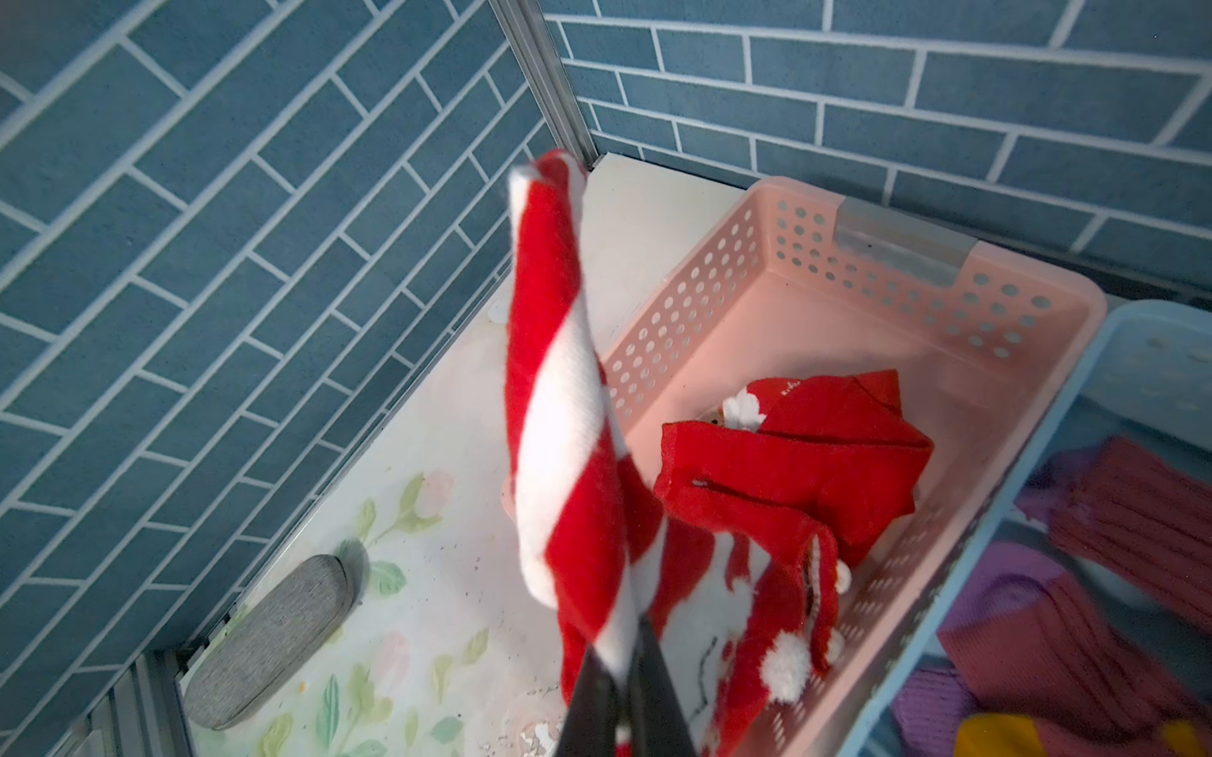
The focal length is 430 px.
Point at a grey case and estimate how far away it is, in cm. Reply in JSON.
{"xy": [275, 629], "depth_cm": 36.3}
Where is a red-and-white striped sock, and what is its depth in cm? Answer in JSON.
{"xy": [557, 405], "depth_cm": 7.1}
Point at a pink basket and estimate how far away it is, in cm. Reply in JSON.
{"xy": [853, 262], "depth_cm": 30.7}
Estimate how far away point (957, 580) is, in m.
0.190
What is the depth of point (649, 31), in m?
0.374
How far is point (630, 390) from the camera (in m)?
0.329
